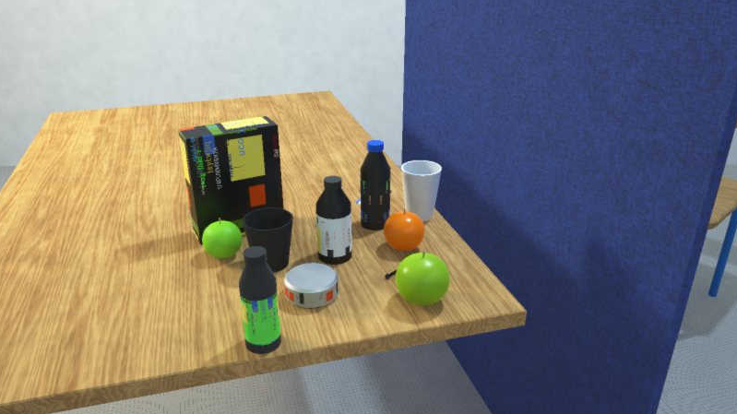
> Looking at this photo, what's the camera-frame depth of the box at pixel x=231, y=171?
Approx. 41.9 inches
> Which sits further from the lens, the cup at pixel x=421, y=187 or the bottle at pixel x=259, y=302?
The cup
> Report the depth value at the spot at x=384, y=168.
Approx. 43.3 inches
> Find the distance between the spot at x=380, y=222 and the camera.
Approx. 44.9 inches
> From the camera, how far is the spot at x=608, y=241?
Approx. 44.8 inches
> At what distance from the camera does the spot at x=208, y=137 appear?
Approx. 40.3 inches
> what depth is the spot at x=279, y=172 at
Approx. 43.8 inches
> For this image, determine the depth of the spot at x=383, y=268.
Approx. 40.2 inches
